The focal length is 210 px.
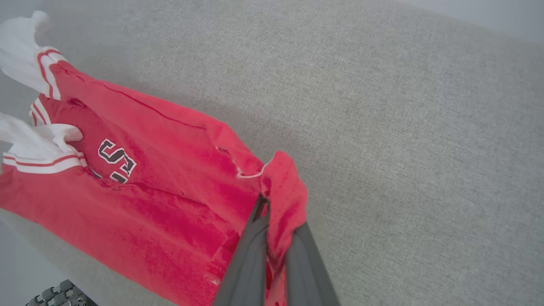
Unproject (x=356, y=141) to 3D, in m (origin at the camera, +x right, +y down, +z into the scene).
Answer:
(0.083, -0.009, 0.209)

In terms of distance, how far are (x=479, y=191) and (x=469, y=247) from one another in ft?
0.167

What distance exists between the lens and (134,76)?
26.7 centimetres

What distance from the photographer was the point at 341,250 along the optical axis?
18.7 centimetres

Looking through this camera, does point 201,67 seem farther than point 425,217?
Yes

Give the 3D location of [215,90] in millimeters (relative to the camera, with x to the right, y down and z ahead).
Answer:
(-65, -69, 242)

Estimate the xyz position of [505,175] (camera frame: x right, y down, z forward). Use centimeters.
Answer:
(21.9, 2.4, 18.9)

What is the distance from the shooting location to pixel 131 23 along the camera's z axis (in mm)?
301

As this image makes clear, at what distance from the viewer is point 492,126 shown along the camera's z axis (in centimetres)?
20.3

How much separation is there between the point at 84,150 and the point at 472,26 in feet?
1.607

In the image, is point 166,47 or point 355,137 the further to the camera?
point 166,47

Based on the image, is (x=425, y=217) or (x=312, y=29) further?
(x=312, y=29)

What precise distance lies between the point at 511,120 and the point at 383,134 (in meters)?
0.133

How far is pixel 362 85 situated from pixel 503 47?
0.184 meters

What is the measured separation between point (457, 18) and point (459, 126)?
0.512 feet

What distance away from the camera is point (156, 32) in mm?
286

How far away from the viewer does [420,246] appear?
18.1 cm

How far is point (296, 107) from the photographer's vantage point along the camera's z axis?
22.5cm

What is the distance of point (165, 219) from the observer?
0.202m

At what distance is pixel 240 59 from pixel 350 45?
12.9cm

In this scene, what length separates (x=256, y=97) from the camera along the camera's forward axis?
234 mm
